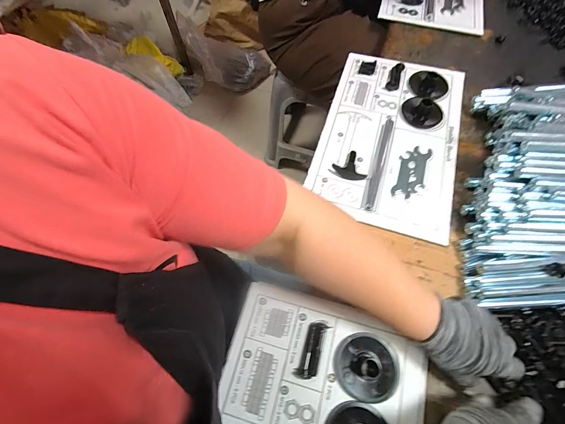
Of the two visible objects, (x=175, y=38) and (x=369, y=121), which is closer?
(x=369, y=121)

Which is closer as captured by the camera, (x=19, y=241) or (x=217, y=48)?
(x=19, y=241)

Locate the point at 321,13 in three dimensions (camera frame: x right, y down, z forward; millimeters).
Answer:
(99, -496, 716)

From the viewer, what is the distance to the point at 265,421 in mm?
320

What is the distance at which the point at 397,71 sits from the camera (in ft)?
1.822

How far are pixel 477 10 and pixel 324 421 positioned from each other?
896mm

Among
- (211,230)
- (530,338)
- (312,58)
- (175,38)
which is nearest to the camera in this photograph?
(211,230)

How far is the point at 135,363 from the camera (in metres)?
0.181

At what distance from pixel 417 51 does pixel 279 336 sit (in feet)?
2.072

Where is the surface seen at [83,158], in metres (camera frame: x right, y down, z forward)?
(-0.099, -0.027, 0.143)

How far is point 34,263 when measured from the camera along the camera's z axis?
13.9cm

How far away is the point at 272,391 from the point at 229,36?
6.400 feet

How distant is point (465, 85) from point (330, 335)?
1.794 feet

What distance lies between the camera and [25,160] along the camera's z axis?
0.431 feet

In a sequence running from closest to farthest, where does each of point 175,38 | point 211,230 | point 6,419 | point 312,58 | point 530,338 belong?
point 6,419
point 211,230
point 530,338
point 312,58
point 175,38

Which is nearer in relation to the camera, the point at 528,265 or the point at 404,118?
the point at 528,265

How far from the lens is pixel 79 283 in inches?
6.14

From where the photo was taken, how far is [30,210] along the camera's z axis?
0.136 meters

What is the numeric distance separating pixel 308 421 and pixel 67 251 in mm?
308

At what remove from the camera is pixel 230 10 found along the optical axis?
64.46 inches

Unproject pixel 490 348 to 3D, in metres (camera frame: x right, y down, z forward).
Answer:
(0.210, 0.138, 0.290)

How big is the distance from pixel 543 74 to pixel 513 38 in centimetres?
11.9

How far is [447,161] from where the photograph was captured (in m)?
0.475
